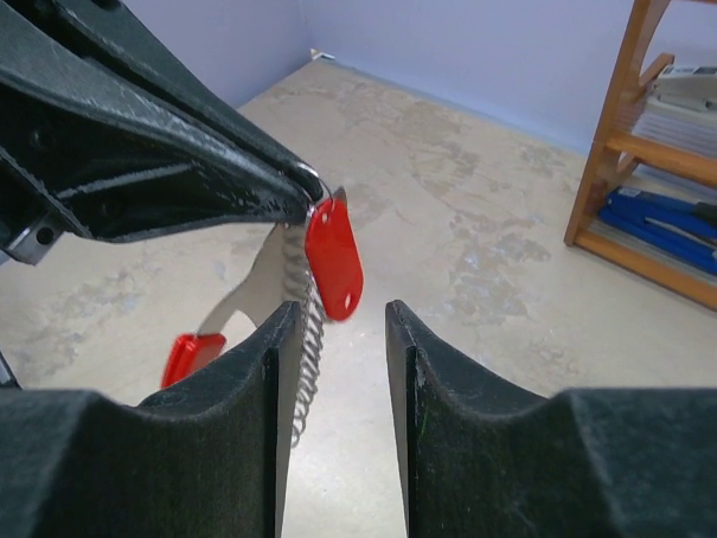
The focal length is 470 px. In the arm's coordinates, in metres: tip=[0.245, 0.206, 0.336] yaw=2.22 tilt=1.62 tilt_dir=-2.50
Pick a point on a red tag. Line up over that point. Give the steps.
Red tag: at (331, 244)
Spot straight below the gripper: (405, 530)
Gap right in the image ≈ -0.001 m
Gap up in the image ≈ 0.015 m
Image right, in the arm's axes = (cos(yaw), sin(yaw)) = (cos(2.22), sin(2.22)) = (-0.605, 0.797)
Image up, in the arm's axes = (-sin(yaw), cos(yaw)) = (-0.797, -0.605)
Move = gap right · image right + gap up · image up = -0.001 · (-0.605, 0.797) + 0.015 · (-0.797, -0.605) = (-0.011, -0.010) m
Target = tip + move = (0.245, 0.206) + (-0.011, -0.010) = (0.234, 0.196) m
Length of the move = √((-0.011)² + (-0.010)²) = 0.015 m
Lined up before moving (within 0.02 m)? 0.015 < 0.02, so yes
